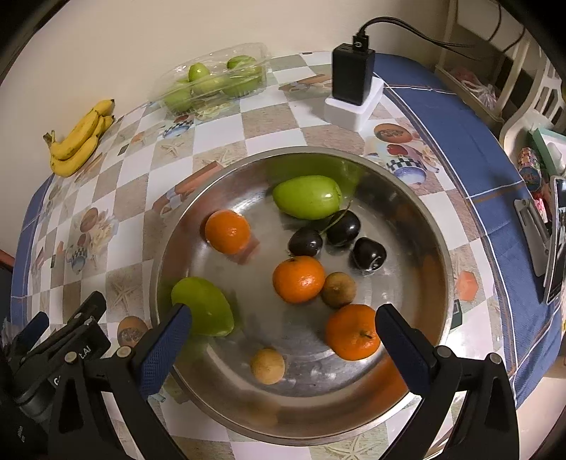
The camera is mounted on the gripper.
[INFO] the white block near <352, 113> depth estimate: 200 millimetres.
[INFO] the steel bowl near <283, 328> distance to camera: 160 millimetres.
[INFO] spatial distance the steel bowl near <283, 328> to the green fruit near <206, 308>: 61 millimetres.
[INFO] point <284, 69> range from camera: 294 millimetres.
